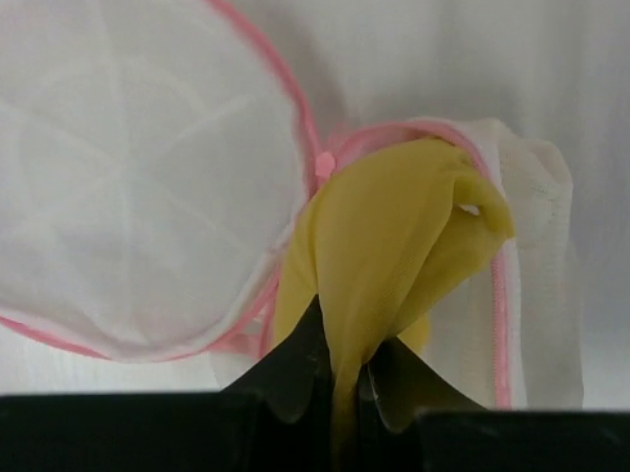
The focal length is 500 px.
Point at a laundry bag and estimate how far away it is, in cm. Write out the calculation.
Pixel: (125, 156)
Edges: (222, 380), (281, 61)
Apparent size = sqrt((281 - 222)**2 + (380 - 61)**2) = 324 px
Real size ~ 14.8 cm
Depth = focal length * real size / apparent size = 500 * 14.8 / 324 = 22.8 cm
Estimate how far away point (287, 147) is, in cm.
21.4
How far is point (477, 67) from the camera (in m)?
0.213
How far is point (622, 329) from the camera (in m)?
0.259
